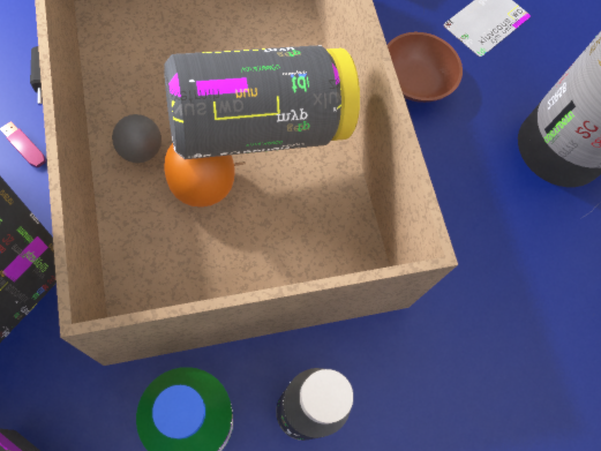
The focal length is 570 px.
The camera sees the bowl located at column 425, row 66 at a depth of 23.3 inches.
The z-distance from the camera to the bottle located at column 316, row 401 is 12.9 inches.
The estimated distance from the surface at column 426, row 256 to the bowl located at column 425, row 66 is 10.0 inches.
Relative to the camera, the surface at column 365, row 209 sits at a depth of 20.7 inches.
